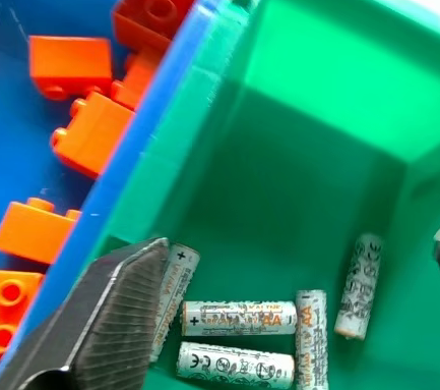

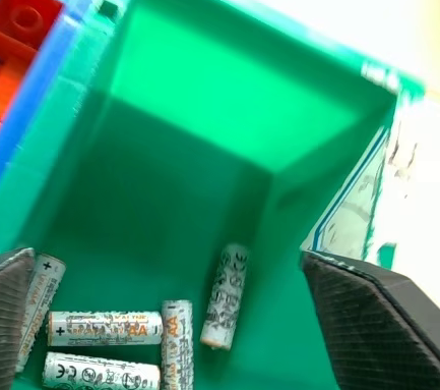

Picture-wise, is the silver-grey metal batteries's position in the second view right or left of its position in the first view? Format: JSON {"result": "left"}
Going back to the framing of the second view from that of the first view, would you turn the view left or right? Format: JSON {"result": "right"}
